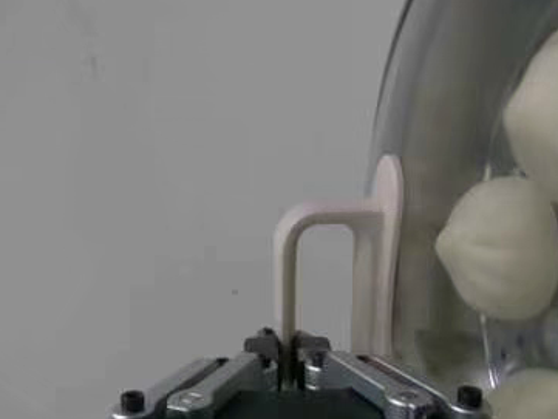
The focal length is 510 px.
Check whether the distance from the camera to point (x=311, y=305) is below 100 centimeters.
yep
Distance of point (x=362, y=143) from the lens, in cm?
about 49.6 centimeters
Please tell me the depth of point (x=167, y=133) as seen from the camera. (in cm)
about 48.7 centimeters
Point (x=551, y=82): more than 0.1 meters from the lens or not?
yep
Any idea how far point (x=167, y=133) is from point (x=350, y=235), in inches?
about 8.0 inches
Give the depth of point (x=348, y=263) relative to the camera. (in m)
about 0.513 meters
